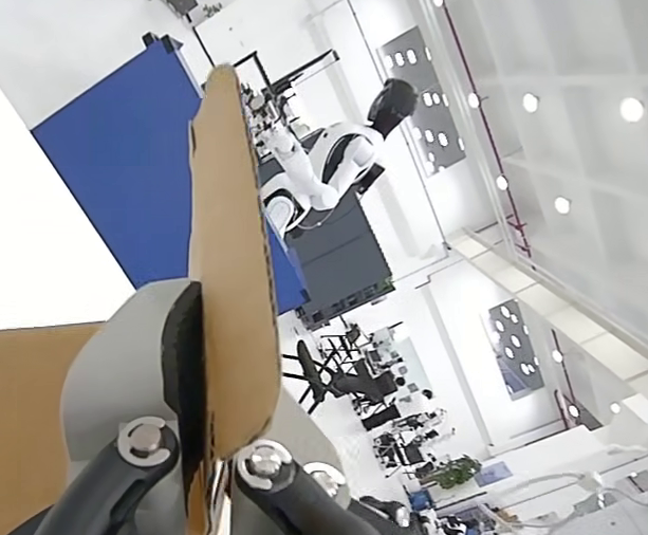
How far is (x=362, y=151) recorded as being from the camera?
94.48 inches

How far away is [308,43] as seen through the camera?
8048mm

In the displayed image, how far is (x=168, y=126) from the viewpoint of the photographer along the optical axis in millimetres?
990

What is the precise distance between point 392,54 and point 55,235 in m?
8.588

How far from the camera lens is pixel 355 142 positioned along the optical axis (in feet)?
7.891

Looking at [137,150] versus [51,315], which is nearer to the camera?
[51,315]

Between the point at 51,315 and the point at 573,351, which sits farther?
the point at 573,351

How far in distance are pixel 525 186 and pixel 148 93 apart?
8.216 meters

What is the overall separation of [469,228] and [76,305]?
8.533 metres

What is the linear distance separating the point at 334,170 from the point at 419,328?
5.578m

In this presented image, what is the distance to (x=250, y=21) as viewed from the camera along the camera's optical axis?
308.08 inches

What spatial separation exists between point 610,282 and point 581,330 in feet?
2.344

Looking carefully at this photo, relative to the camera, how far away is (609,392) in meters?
7.333

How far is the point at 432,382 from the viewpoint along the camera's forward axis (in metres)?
7.571

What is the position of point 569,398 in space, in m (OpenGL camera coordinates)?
(3.329, -1.804, -7.563)

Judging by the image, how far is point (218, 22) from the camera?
7.766 meters

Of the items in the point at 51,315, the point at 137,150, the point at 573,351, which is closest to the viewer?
the point at 51,315

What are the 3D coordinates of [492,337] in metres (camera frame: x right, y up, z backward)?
(2.315, -1.001, -7.657)

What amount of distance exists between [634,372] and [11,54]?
7.510m

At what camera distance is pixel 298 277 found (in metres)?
1.148

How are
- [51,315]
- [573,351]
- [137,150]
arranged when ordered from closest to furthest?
[51,315]
[137,150]
[573,351]

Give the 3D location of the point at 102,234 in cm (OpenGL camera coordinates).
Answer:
(-46.6, 7.7, -102.5)
